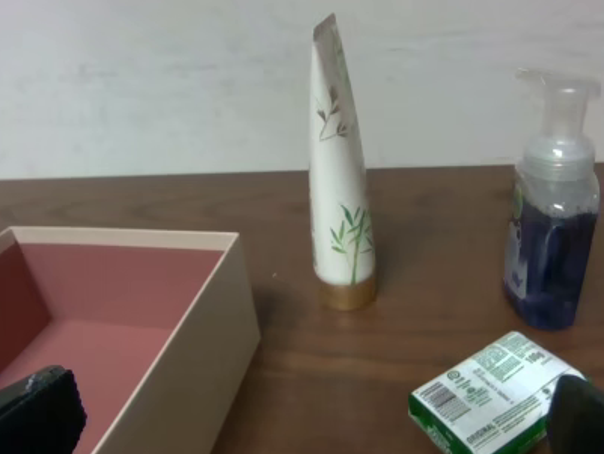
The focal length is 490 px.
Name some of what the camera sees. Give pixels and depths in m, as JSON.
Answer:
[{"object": "blue pump bottle", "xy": [553, 220], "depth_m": 0.300}, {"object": "green-and-white packet", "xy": [493, 406], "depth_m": 0.257}, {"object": "white tube", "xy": [341, 177], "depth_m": 0.333}]

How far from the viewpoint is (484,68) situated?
52.8 centimetres

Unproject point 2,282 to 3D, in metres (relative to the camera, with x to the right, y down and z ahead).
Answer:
(-0.220, 0.041, 0.358)

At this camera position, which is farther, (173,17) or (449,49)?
(173,17)

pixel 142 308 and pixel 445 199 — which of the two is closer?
pixel 142 308

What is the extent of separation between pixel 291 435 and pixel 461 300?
6.71 inches

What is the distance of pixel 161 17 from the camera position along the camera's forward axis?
1.856 feet

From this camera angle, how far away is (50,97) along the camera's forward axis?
64.5 cm

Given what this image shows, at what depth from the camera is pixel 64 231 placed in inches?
14.09

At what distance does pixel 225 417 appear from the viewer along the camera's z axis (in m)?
0.302

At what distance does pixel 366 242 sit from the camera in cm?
36.1

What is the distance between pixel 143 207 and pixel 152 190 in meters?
0.049

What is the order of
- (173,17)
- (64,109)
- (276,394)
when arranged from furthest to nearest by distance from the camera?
(64,109)
(173,17)
(276,394)

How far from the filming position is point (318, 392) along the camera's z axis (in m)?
0.313

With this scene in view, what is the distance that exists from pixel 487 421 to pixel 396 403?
0.205ft

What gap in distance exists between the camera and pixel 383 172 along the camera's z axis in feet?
1.969

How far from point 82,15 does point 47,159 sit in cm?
21.7

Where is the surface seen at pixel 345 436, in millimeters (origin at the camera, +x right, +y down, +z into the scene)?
(26, 122, 282)
